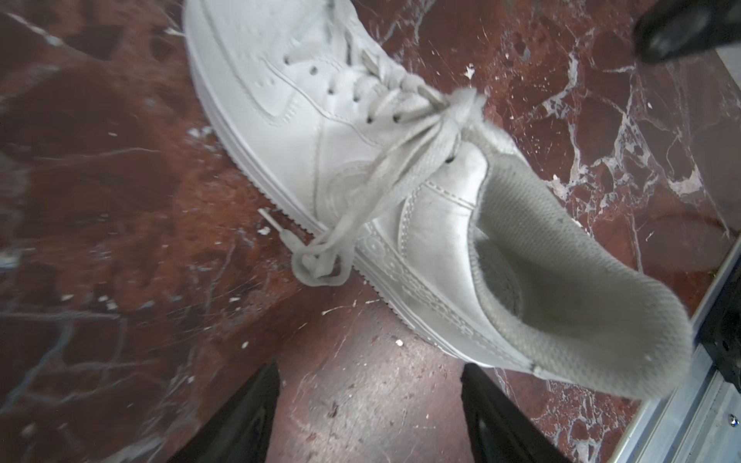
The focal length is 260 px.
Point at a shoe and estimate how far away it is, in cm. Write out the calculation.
Position in the image: (382, 161)
Opposite edges: (186, 41), (671, 389)
Span in the image = √((671 - 186)² + (389 - 41)²) = 597 px
Real span ≈ 25.6 cm
Depth = focal length · real span / span in the image = 260 · 25.6 / 597 = 11.1 cm
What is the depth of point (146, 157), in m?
0.157
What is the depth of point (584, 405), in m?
0.211
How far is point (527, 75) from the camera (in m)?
0.257
